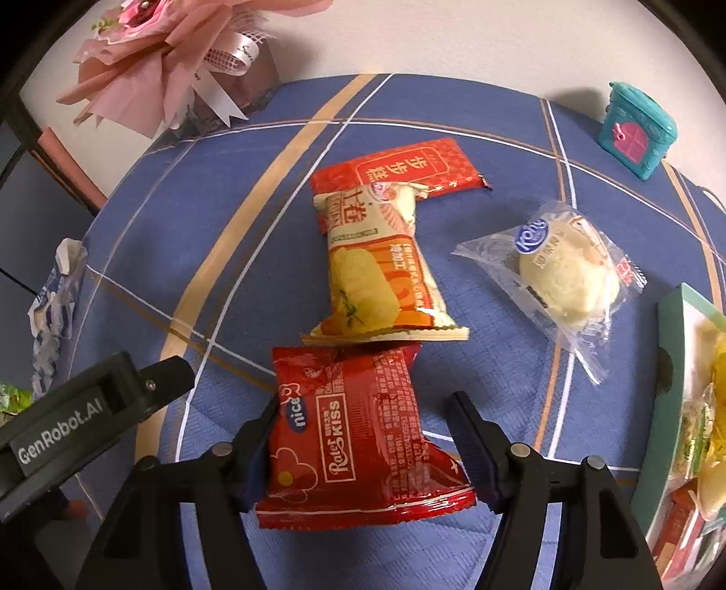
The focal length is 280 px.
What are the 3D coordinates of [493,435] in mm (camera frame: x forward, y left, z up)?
(79, -41, -38)

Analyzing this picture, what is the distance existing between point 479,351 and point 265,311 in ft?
0.386

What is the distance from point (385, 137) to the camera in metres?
0.195

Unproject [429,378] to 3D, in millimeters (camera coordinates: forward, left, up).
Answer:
(127, -29, -28)

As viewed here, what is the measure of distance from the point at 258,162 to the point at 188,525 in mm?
288

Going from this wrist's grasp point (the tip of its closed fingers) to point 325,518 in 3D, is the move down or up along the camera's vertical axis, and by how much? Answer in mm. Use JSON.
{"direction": "down", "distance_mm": 28}

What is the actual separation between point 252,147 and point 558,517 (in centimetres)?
37.3

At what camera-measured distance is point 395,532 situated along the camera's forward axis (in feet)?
0.335

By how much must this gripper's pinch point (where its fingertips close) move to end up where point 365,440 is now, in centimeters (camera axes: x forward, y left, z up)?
(-4.3, 0.2, -0.3)

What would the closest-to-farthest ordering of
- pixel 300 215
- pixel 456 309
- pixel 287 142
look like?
pixel 456 309
pixel 300 215
pixel 287 142

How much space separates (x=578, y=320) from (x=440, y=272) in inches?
3.01

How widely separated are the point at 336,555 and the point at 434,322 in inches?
4.78

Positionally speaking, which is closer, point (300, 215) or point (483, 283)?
point (483, 283)

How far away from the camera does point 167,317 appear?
0.165 meters

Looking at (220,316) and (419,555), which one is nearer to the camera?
(419,555)

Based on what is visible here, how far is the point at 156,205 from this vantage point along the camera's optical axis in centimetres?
22.6

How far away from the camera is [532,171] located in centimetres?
16.2

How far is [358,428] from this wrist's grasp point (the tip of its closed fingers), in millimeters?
41

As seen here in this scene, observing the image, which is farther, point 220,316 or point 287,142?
point 287,142

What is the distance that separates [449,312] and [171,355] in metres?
0.176

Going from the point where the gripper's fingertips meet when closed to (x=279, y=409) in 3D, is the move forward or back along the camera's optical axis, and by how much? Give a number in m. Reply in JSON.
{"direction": "back", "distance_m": 0.034}

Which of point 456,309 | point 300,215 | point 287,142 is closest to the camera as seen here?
point 456,309

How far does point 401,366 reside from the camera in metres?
0.102

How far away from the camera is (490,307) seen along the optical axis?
13.4 centimetres

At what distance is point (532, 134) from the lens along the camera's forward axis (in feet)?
0.589

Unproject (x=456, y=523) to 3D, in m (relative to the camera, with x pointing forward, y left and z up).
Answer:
(0.099, -0.041, -0.095)

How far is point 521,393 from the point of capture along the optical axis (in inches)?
4.59
